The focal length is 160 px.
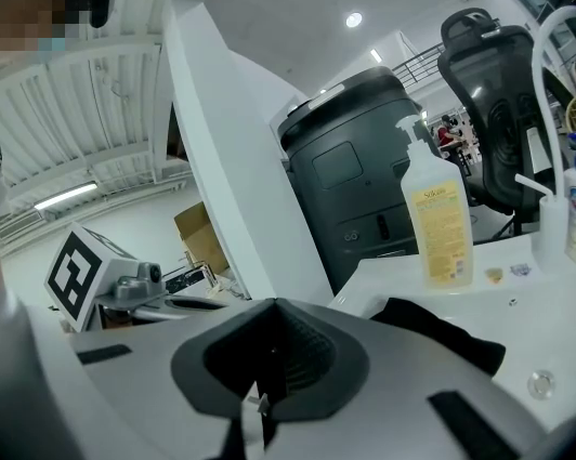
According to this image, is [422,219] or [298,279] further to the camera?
[298,279]

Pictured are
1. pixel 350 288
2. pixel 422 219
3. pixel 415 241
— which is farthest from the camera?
pixel 415 241

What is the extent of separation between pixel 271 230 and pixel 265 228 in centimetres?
2.0

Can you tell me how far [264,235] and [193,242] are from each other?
1.26 metres

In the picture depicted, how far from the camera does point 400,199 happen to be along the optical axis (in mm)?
465

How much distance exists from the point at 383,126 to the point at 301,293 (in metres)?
0.62

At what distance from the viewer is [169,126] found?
169.1cm

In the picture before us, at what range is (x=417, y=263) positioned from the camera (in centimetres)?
32.9

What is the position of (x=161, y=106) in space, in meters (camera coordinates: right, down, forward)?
(-1.457, -1.432, 1.288)

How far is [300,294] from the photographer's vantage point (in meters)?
0.54

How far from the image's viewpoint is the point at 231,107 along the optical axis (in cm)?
48.1

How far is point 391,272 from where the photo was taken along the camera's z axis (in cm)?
36.1

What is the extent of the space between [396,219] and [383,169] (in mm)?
166

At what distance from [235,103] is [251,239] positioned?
20.17 inches

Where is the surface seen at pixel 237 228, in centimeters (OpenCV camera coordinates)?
(-15.8, -0.2, 49.8)

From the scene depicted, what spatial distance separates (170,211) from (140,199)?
0.75 metres

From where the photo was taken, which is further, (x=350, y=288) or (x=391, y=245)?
(x=391, y=245)

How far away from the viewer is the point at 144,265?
0.13 meters

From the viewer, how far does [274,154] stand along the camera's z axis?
22.68 inches

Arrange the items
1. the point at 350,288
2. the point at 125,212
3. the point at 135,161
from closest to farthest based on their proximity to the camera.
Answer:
the point at 350,288 → the point at 135,161 → the point at 125,212

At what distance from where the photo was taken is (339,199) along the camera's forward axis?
0.57m

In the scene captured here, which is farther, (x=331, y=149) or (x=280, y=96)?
(x=280, y=96)

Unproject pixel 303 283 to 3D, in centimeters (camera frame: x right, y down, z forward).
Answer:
(5.6, 18.6, 56.3)
